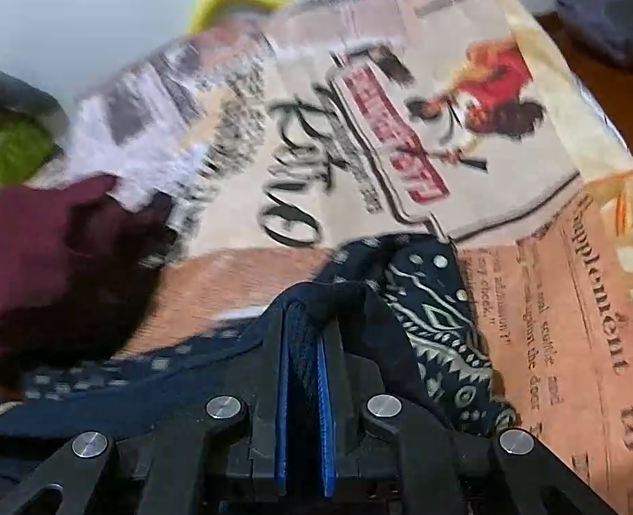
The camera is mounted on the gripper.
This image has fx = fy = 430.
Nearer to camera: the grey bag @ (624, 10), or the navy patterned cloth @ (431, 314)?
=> navy patterned cloth
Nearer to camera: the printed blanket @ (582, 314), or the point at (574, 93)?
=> printed blanket @ (582, 314)
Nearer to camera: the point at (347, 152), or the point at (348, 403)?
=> point at (348, 403)
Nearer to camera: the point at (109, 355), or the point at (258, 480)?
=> point at (258, 480)
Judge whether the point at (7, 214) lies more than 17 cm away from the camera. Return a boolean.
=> True
